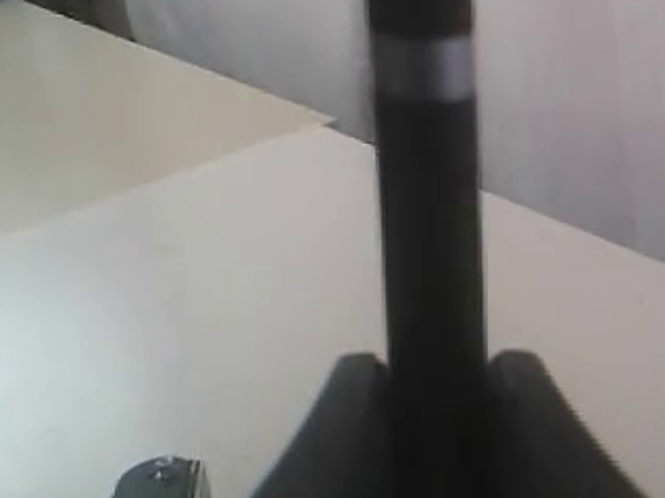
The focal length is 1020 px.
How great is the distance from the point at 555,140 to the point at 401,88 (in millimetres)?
912

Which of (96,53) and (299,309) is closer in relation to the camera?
(299,309)

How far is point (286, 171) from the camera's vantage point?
1.047 m

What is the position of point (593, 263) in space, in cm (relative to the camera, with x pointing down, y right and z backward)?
(1.1, 19.0, -74.1)

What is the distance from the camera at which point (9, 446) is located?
681 millimetres

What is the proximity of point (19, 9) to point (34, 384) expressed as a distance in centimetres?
182.3

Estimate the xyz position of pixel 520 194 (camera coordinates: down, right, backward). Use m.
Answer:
(-0.056, 0.196, -1.064)

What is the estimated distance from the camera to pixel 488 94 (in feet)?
3.451

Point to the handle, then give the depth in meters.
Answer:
(417, 17), 0.087 meters

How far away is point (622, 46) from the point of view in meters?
0.835

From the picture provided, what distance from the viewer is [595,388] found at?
1.981 ft

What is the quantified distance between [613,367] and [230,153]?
61.6 cm

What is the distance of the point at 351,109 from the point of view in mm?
1375

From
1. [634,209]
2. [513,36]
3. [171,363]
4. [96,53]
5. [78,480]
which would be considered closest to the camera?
[78,480]

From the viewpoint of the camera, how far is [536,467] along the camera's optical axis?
0.295 ft

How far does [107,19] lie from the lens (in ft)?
8.112

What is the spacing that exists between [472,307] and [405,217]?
0.011m

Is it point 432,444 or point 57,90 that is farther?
point 57,90
